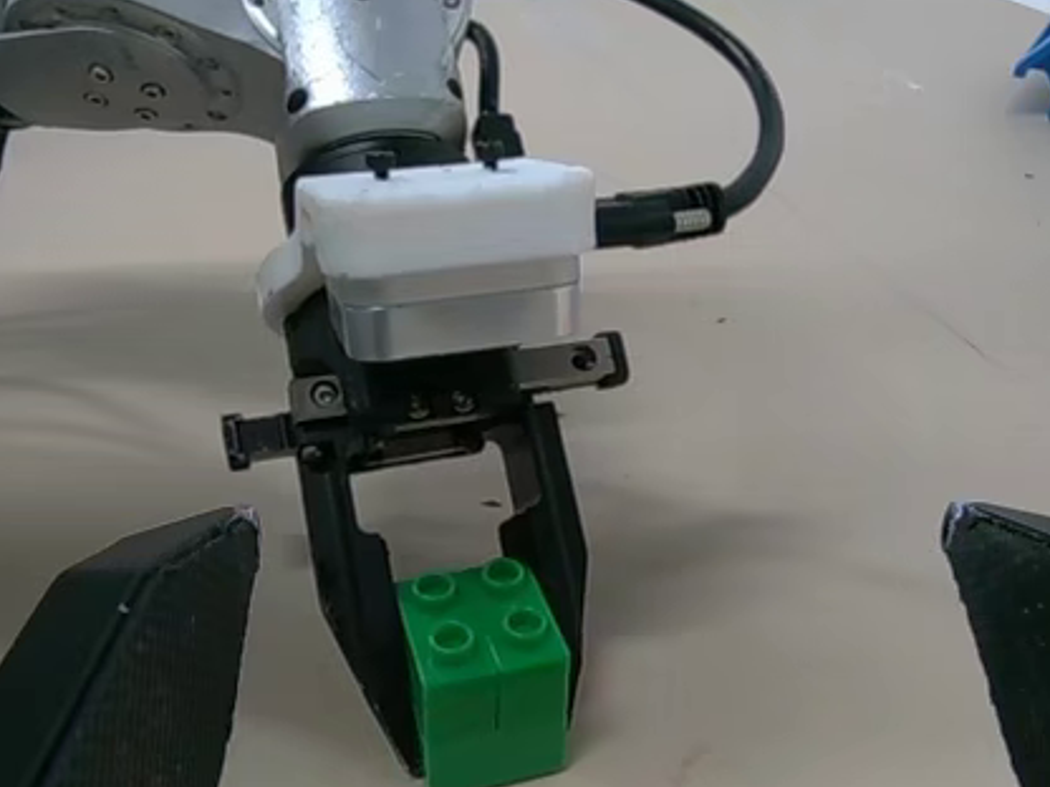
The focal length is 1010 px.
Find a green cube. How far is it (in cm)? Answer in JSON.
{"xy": [488, 652], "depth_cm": 19.0}
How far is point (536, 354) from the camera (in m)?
0.23
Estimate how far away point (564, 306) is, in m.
0.20
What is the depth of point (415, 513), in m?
0.28
